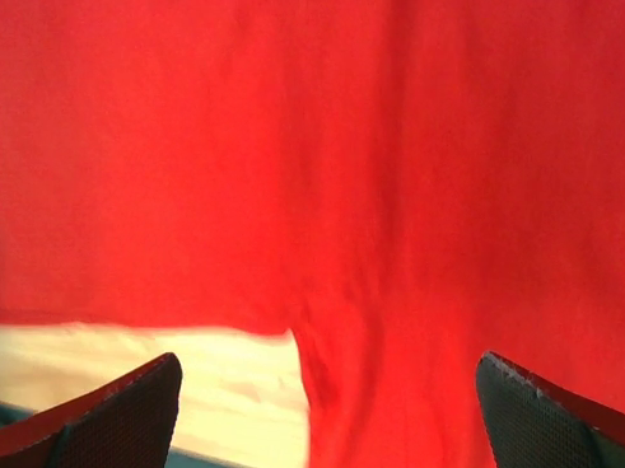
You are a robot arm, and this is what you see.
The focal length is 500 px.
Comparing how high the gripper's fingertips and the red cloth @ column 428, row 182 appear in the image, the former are lower.
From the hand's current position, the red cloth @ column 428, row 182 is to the right.
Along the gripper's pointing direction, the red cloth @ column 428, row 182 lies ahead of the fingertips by 0.11 m.
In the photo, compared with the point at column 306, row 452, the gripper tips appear higher.
